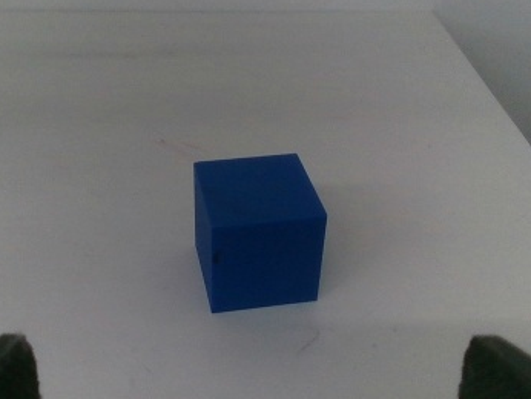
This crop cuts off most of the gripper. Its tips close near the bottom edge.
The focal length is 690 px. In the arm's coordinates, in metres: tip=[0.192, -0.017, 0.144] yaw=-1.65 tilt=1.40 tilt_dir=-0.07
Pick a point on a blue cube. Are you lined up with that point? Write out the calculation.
Blue cube: pixel (261, 217)
Where the gripper would land if it went straight down: below the image
Error right in the image ≈ 0.012 m
Error up in the image ≈ 0.159 m
Image right, in the arm's axes = (cos(yaw), sin(yaw)) = (cos(-1.65), sin(-1.65)) = (-0.079, -0.997)
Image up, in the arm's axes = (-sin(yaw), cos(yaw)) = (0.997, -0.079)
Move = error right × image right + error up × image up = 0.012 × (-0.079, -0.997) + 0.159 × (0.997, -0.079) = (0.158, -0.025) m
New position = tip + move = (0.192, -0.017) + (0.158, -0.025) = (0.350, -0.042) m
Distance to move = √(0.158² + (-0.025)²) = 0.160 m
Lined up (within 0.02 m)? 0.160 ≥ 0.02, so no
